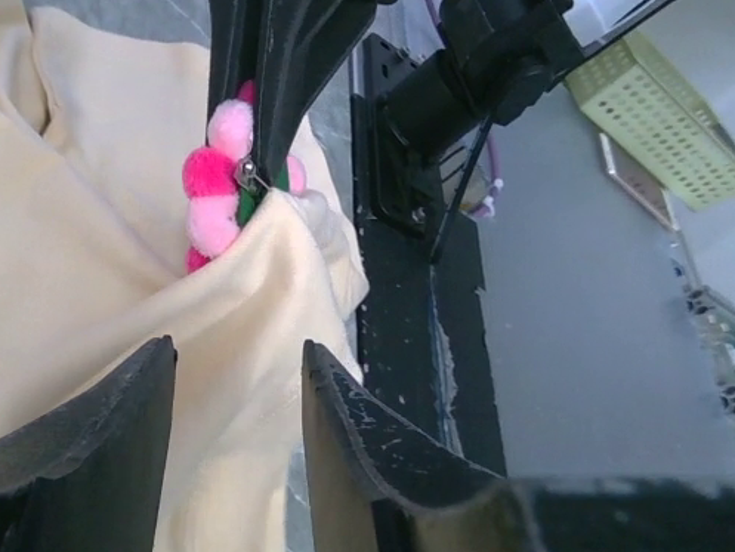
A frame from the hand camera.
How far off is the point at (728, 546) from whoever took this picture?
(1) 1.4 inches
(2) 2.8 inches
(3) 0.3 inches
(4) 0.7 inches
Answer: 1
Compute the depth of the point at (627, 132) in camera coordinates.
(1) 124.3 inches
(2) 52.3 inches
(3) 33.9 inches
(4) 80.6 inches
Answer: 3
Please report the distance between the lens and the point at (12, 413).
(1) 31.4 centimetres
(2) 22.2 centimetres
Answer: 2
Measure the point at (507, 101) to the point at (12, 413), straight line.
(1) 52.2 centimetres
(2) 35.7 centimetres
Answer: 2
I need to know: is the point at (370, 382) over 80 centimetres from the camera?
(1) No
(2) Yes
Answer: 1
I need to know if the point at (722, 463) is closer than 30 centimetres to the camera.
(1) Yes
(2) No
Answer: 2
